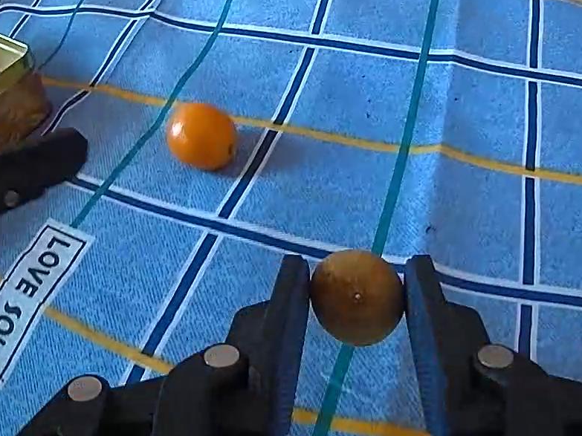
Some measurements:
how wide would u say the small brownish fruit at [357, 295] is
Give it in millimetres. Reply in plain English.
The true width of the small brownish fruit at [357, 295] is 26 millimetres.
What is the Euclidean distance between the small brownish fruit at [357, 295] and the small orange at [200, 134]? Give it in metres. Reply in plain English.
The distance from the small brownish fruit at [357, 295] to the small orange at [200, 134] is 0.153 metres.
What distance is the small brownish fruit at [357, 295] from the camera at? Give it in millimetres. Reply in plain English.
In this image, the depth of the small brownish fruit at [357, 295] is roughly 111 millimetres.
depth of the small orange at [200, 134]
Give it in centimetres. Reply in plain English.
In camera coordinates, the small orange at [200, 134] has a depth of 23.2 centimetres.
